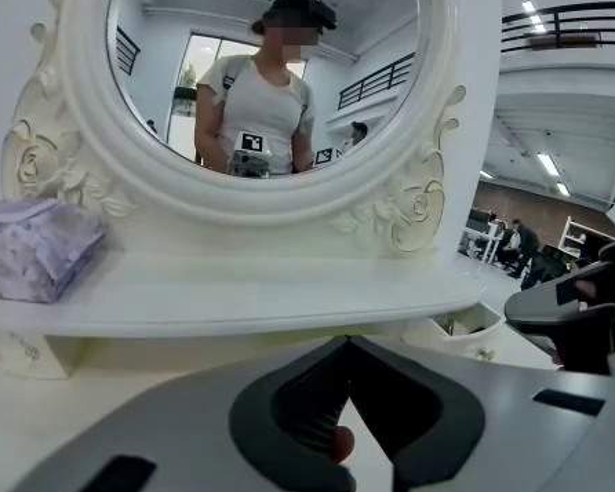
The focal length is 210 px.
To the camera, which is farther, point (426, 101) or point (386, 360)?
point (426, 101)

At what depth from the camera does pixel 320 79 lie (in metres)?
4.153

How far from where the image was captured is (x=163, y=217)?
212mm

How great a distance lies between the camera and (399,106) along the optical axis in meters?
0.253

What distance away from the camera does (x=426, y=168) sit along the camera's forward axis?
0.281 m

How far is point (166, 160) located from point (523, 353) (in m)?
0.581

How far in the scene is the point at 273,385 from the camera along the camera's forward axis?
6.7cm

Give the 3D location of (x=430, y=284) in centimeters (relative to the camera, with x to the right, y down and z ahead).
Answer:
(17.6, 5.8, 26.5)

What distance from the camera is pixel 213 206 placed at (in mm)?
212

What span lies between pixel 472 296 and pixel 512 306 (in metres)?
0.119

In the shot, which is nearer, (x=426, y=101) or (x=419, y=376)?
(x=419, y=376)

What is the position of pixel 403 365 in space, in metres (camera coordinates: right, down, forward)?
(0.036, 0.048, 0.070)

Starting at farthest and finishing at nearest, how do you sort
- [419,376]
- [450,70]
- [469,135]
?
[469,135] > [450,70] > [419,376]

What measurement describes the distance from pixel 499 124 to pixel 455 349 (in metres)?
4.044

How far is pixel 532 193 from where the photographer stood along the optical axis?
308.5 cm

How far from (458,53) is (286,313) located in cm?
45.4

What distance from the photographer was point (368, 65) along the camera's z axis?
143.71 inches
